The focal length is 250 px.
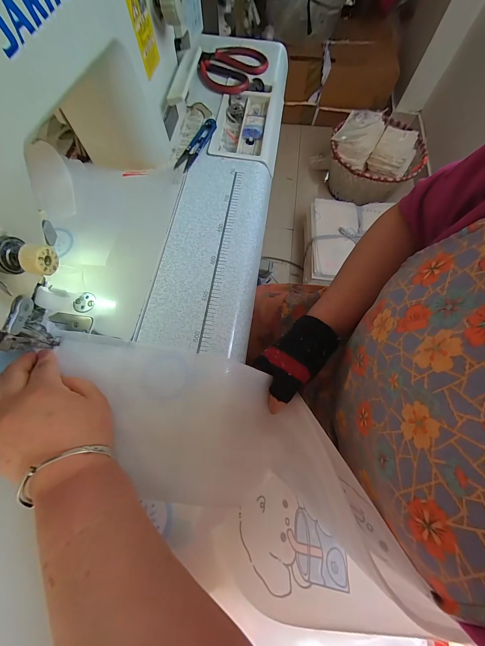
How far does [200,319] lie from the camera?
0.285 metres

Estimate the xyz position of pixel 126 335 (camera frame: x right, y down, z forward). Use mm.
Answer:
(-127, 14, 274)

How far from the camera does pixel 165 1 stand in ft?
0.856

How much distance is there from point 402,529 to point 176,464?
0.181 meters

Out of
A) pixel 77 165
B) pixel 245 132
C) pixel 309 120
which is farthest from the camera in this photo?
pixel 309 120

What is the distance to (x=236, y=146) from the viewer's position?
0.399 metres

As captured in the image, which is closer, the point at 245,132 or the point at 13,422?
the point at 13,422

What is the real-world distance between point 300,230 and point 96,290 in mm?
1153

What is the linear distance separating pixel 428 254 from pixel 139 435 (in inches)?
12.16

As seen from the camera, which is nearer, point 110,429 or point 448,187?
point 110,429

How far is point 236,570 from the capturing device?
0.212 meters

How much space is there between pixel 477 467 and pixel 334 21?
2.218m

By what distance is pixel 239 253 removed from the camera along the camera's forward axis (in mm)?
317

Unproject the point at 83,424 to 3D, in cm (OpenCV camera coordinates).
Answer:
(-13.2, 8.4, 20.7)

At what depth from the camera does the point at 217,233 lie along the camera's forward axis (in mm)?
327

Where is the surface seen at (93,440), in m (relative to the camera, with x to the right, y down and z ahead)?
(-0.122, 0.097, 0.205)

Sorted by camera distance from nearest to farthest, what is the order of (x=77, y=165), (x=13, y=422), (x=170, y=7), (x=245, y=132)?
(x=13, y=422) → (x=170, y=7) → (x=77, y=165) → (x=245, y=132)

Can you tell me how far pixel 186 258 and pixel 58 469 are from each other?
0.779 ft

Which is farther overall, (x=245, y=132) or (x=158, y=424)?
(x=245, y=132)

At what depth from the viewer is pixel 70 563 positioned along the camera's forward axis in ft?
0.506

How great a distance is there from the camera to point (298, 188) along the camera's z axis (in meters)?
1.381

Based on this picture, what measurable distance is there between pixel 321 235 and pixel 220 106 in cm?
70.4

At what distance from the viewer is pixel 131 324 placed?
280 mm
